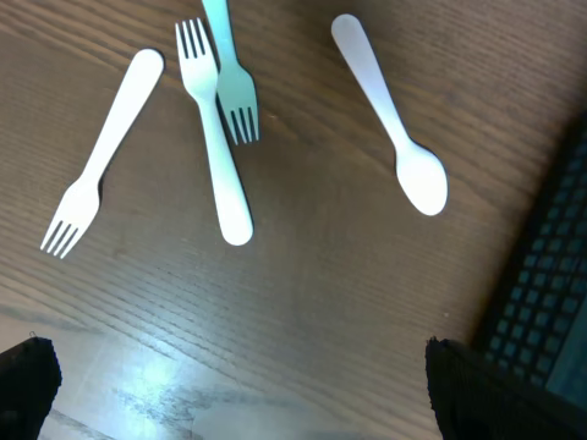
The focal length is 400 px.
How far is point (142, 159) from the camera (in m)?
0.287
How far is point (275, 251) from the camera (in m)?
0.288
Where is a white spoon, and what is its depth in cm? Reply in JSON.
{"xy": [421, 172], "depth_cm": 28.6}
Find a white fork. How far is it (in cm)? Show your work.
Location: (76, 213)
Edges: (55, 254), (156, 52)
Size in the image = √((156 − 55)² + (254 − 52)²) = 226 px
True size ≈ 16.3 cm
Depth = focal length × true size ÷ size in the image = 400 × 16.3 ÷ 226 = 28.8 cm
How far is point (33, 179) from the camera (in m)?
0.286
